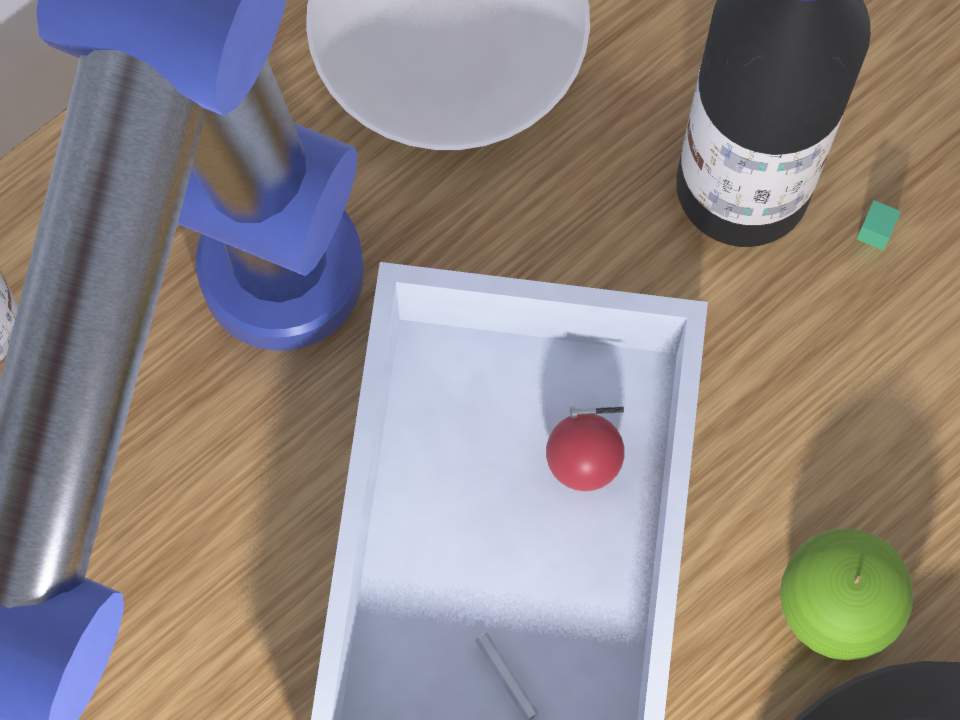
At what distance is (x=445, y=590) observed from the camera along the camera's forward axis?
55.60 inches

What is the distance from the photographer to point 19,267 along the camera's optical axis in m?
1.477

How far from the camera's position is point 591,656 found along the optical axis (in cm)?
140.0

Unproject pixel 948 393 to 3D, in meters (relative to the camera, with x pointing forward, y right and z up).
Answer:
(1.454, 0.295, -0.021)

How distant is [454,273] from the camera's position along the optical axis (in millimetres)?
1397

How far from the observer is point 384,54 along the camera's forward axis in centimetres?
151.8

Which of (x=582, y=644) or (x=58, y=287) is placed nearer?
(x=58, y=287)

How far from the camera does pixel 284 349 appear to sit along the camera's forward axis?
1.455 m

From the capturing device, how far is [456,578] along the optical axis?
1.415m

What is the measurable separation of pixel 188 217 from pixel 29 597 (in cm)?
31.6

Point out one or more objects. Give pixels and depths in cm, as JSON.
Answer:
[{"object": "block", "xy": [878, 225], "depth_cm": 146.4}, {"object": "ball", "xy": [585, 452], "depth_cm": 139.0}]

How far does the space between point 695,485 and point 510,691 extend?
0.175 metres

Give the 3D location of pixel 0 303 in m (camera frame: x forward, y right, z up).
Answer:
(1.404, -0.292, 0.034)

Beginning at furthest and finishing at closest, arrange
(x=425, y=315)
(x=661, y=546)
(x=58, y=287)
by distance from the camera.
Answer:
(x=425, y=315)
(x=661, y=546)
(x=58, y=287)

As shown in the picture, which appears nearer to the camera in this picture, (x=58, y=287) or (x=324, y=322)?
(x=58, y=287)

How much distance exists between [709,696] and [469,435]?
21.9 centimetres

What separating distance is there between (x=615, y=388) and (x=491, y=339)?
0.277 ft

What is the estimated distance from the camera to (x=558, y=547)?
4.661 feet
